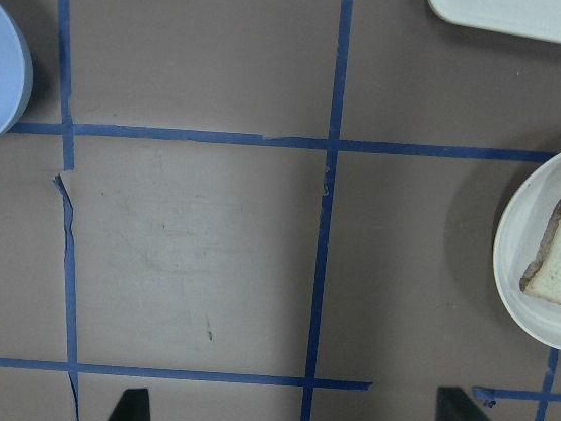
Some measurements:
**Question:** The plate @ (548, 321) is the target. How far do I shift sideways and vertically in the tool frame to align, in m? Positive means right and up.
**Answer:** (0.266, -0.060)

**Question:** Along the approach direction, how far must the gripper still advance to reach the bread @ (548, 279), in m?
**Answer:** 0.265

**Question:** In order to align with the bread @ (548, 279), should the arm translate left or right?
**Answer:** right

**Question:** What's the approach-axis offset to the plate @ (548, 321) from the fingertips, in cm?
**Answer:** 28.2

